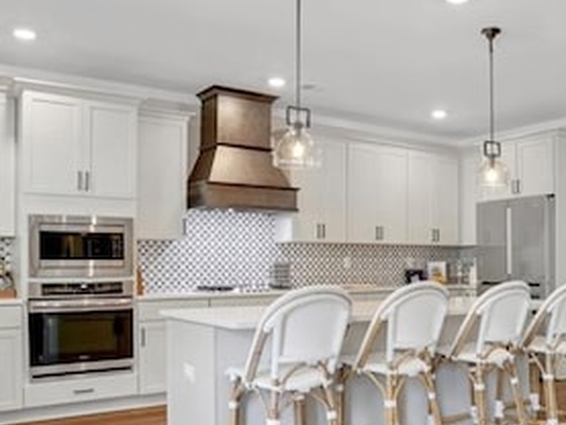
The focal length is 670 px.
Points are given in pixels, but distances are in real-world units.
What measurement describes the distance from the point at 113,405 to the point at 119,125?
83.1 inches

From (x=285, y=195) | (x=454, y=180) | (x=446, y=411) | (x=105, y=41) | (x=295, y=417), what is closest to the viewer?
(x=295, y=417)

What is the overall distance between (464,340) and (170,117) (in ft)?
10.6

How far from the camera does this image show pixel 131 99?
5.35 meters

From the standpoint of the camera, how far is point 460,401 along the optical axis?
3.76m

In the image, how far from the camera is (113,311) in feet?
16.6

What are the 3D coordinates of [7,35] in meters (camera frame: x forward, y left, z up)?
(4.59, 1.72, 1.10)

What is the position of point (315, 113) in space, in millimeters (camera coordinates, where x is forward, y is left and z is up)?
(6540, -336, 937)

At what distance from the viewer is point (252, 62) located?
16.4ft

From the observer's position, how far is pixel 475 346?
12.1ft

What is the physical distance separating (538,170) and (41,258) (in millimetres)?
4368

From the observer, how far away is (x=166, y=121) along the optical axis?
566 cm

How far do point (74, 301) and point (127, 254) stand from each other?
1.71 ft

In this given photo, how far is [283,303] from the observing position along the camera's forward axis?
2664 millimetres

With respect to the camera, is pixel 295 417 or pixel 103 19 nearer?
pixel 295 417

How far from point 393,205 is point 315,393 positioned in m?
4.13

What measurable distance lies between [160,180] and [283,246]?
1487 mm

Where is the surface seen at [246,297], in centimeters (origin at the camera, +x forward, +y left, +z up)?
(556, 29, -71)

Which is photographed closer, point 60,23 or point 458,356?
point 458,356

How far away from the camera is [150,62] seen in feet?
16.8

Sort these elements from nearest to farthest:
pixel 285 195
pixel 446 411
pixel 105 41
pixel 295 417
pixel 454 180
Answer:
pixel 295 417 < pixel 446 411 < pixel 105 41 < pixel 285 195 < pixel 454 180

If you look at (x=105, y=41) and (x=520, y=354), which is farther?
(x=105, y=41)

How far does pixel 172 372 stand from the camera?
359cm
